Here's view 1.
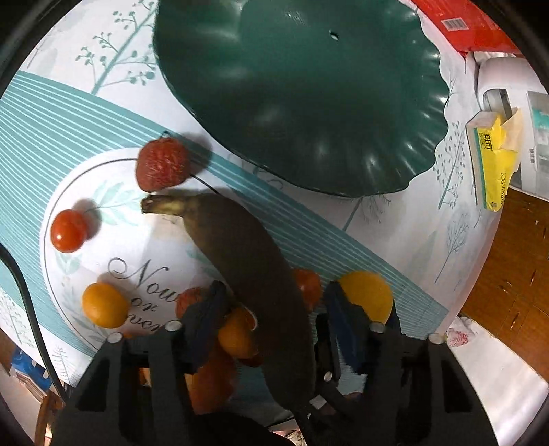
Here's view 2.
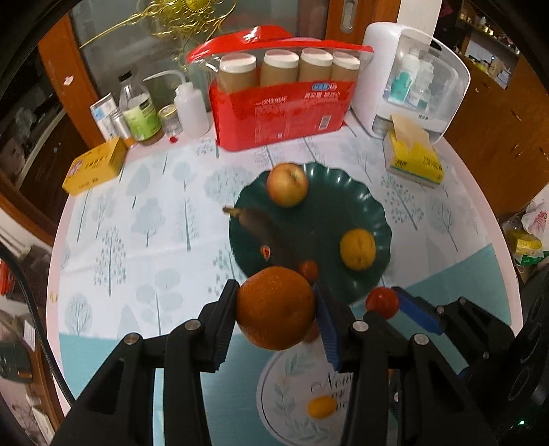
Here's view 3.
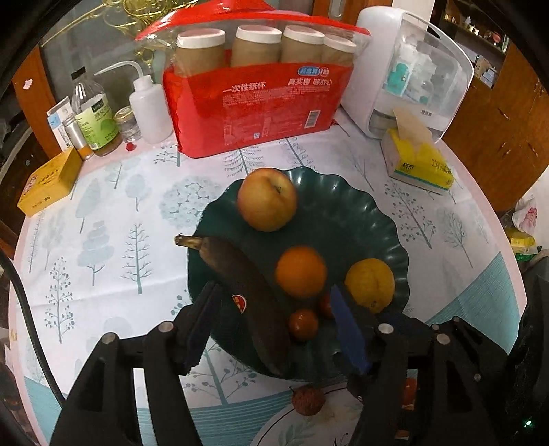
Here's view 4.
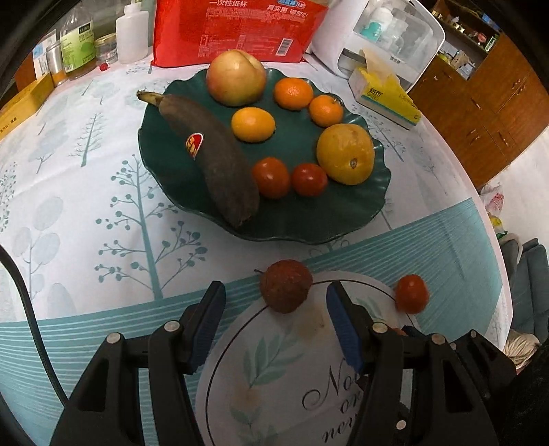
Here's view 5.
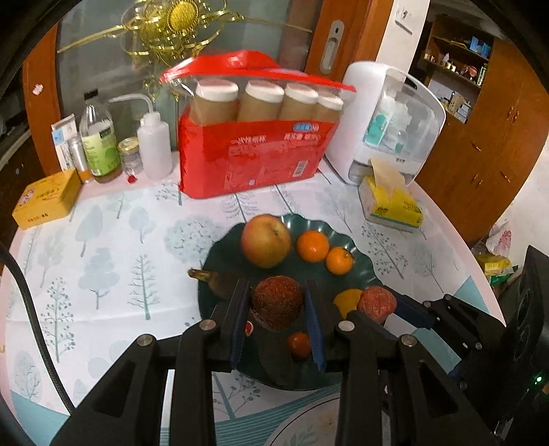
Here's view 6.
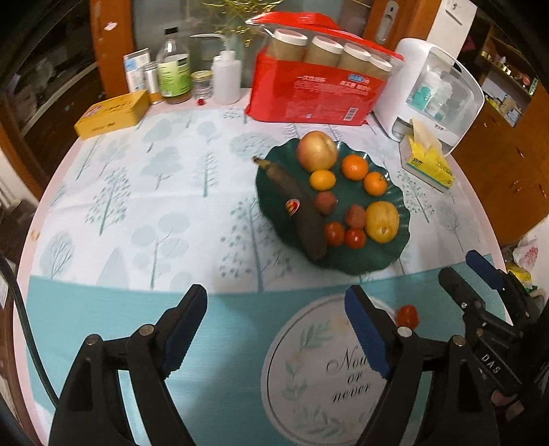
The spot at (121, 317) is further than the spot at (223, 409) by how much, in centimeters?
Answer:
2.6 centimeters
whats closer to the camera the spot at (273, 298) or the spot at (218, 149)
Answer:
The spot at (273, 298)
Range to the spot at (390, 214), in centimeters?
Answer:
24.1 centimeters
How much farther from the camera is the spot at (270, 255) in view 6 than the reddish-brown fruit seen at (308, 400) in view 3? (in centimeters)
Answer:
11.3 centimeters
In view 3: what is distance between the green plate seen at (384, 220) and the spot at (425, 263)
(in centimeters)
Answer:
9.7 centimeters
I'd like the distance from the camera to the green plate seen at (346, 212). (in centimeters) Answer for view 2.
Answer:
32.8 centimeters
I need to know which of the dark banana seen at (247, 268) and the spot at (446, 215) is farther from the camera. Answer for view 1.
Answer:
The spot at (446, 215)
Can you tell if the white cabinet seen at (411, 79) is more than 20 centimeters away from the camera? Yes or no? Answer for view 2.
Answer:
Yes
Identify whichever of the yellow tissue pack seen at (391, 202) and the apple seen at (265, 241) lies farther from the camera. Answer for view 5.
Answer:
The yellow tissue pack
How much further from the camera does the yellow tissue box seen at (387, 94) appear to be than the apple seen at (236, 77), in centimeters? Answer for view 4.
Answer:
11.3 centimeters
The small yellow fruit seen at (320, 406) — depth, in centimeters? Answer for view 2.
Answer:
18.7 centimeters
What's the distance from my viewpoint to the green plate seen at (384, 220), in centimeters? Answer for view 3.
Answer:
23.9 centimeters
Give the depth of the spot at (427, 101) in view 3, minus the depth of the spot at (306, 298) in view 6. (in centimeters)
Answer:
3.8 centimeters
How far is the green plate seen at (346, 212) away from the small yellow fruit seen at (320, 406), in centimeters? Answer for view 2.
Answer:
28.7 centimeters
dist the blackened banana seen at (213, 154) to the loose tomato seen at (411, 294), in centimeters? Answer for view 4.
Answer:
18.0 centimeters
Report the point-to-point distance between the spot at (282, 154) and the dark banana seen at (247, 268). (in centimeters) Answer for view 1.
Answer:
6.2 centimeters
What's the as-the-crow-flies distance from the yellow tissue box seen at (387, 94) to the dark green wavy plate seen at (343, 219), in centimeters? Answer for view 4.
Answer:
29.7 centimeters
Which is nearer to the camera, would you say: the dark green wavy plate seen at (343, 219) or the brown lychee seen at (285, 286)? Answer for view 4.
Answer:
The brown lychee
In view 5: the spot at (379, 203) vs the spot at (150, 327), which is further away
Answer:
The spot at (379, 203)
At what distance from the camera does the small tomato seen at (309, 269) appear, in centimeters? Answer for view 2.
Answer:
26.4 centimeters
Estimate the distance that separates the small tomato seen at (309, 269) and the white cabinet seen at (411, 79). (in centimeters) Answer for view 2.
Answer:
50.7 centimeters
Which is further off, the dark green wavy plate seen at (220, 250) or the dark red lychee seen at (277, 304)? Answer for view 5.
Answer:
The dark green wavy plate
